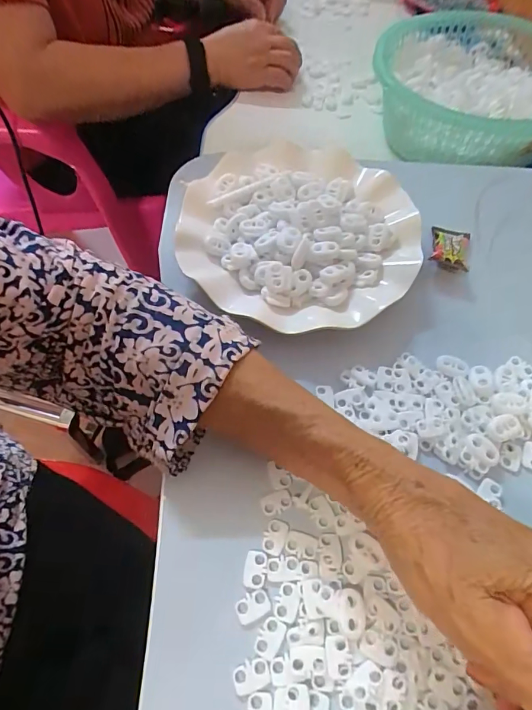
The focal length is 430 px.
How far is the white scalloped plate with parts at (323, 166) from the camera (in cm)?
34.5
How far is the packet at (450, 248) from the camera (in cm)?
34.8
